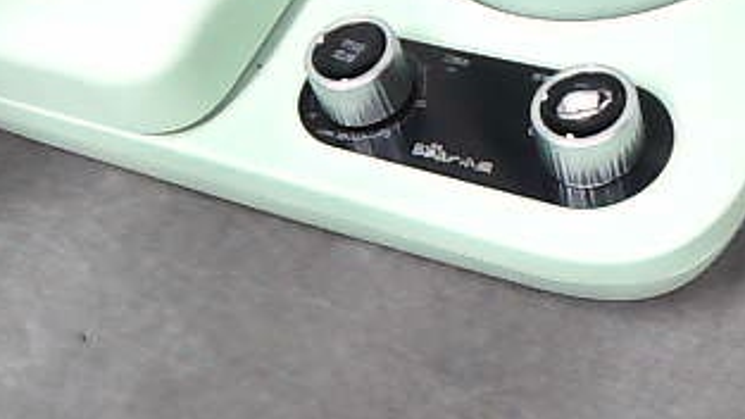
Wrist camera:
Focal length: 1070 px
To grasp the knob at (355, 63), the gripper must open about 3.3 cm.
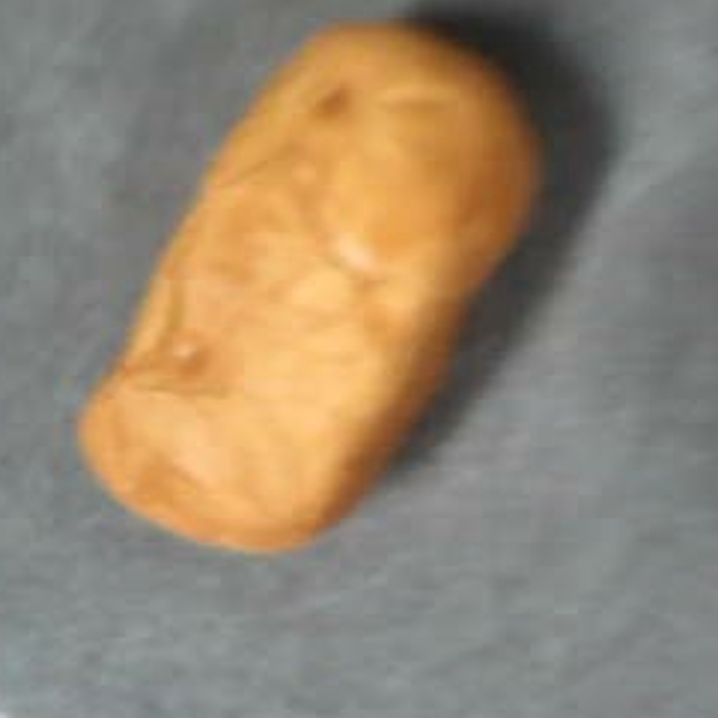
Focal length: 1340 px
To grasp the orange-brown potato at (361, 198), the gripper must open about 4.6 cm.
